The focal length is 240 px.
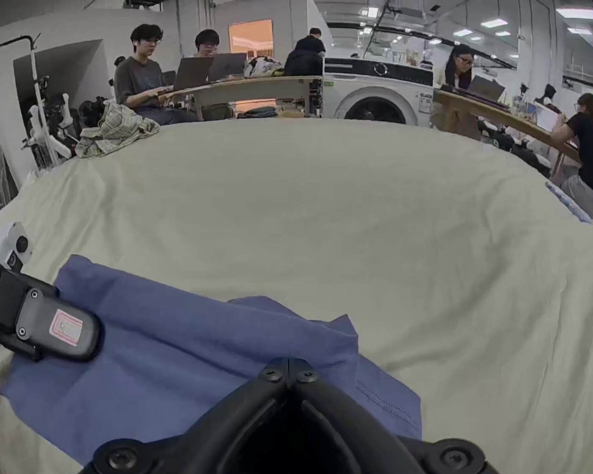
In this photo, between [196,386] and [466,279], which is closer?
[196,386]

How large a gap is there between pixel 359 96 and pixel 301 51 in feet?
1.409

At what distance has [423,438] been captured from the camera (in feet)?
0.298

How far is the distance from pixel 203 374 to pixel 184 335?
2.4cm

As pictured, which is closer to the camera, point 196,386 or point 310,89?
point 196,386

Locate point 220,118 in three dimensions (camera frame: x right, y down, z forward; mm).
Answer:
(-598, -966, 1735)

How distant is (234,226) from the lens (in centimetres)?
24.5

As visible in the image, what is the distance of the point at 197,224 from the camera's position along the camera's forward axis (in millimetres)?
250

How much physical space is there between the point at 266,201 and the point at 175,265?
13.2cm

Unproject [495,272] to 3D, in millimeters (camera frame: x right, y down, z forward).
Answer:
(202, 31, 188)

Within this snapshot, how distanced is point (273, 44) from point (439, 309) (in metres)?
6.568

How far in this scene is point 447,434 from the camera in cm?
8.9

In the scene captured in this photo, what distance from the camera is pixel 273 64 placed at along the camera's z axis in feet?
3.892

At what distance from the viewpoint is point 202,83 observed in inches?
49.99

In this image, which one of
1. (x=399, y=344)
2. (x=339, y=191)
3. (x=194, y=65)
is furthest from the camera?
(x=194, y=65)

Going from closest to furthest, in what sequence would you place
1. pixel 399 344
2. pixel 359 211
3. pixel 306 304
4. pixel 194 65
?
1. pixel 399 344
2. pixel 306 304
3. pixel 359 211
4. pixel 194 65

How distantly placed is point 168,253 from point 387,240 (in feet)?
0.706

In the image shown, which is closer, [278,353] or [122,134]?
[278,353]

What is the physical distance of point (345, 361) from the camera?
106mm

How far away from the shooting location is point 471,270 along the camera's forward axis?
0.192m

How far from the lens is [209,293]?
17.5cm

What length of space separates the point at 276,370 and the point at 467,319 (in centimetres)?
15.7

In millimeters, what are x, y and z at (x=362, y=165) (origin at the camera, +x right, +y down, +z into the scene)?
(112, -123, 390)
